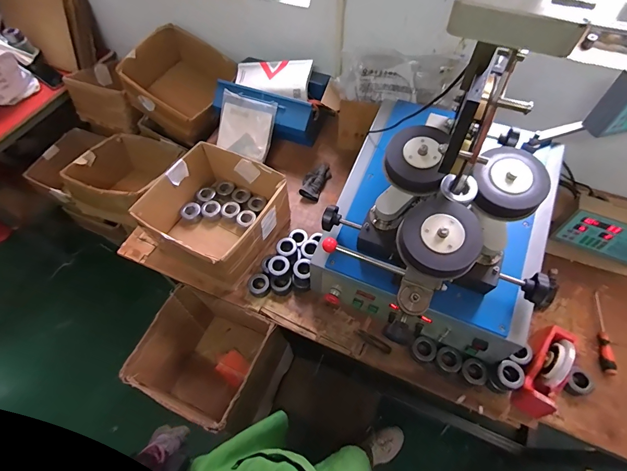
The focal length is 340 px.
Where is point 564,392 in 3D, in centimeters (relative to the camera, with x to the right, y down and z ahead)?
(59.2, 37.0, 80.0)

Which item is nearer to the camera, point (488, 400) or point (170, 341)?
point (488, 400)

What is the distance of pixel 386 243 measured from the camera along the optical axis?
75.7 cm

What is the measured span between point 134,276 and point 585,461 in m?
1.998

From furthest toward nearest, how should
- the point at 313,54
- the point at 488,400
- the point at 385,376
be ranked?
1. the point at 385,376
2. the point at 313,54
3. the point at 488,400

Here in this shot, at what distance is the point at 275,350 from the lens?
1.032m

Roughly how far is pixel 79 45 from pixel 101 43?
0.311 ft

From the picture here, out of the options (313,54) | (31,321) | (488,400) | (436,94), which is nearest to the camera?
(488,400)

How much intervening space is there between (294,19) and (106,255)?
1.401 metres

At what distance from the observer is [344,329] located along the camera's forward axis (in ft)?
2.996

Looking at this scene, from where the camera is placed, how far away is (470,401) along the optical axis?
0.836 metres

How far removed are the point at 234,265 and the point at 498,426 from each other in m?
1.177

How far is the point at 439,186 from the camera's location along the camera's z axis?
0.625m

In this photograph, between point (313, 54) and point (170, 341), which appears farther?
point (313, 54)

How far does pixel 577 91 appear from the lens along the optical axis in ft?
2.962

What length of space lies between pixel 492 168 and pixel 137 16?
152.9 centimetres

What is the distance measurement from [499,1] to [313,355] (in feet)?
4.337

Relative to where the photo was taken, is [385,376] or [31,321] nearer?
[385,376]

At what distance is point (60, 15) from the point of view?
1.349 m

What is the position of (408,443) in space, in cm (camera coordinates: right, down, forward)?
(36.2, 79.0, 128.8)

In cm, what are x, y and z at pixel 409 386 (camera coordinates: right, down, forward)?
(38.7, 60.7, 136.1)

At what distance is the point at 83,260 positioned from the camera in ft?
5.499

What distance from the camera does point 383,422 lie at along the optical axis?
4.355ft
